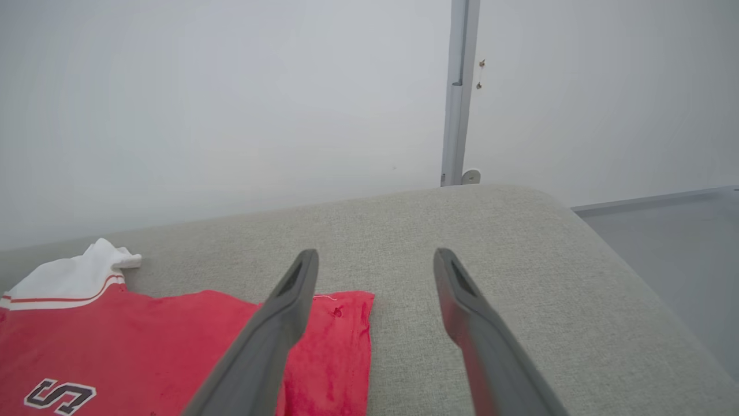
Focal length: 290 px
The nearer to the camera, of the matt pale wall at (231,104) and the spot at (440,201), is the spot at (440,201).
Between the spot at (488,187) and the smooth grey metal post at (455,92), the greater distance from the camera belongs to the smooth grey metal post at (455,92).
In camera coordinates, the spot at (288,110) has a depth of forty-eight centimetres.
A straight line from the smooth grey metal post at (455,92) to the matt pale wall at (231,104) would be thirty-nine centimetres long.
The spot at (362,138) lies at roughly fifty-three centimetres from the camera.
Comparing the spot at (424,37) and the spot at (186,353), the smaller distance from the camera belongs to the spot at (186,353).
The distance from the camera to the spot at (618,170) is seventy-four centimetres.
